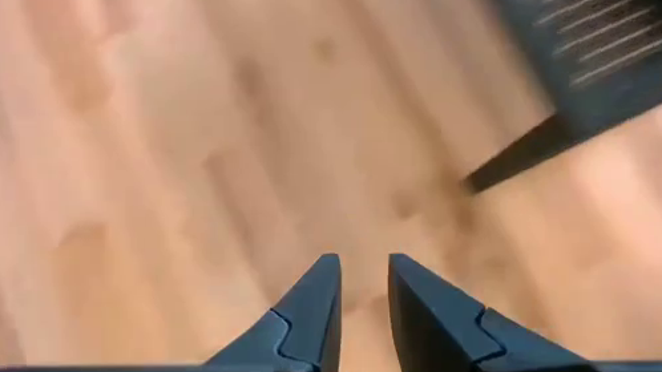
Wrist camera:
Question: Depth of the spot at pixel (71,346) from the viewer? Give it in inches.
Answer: 12.3 in

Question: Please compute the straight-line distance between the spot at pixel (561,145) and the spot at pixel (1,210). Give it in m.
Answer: 0.388 m

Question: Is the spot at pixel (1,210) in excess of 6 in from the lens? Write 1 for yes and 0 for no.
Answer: 1

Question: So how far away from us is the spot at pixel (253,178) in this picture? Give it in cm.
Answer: 33.9 cm

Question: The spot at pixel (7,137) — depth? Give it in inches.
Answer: 13.6 in

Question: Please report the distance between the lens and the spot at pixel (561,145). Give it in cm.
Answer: 19.7 cm

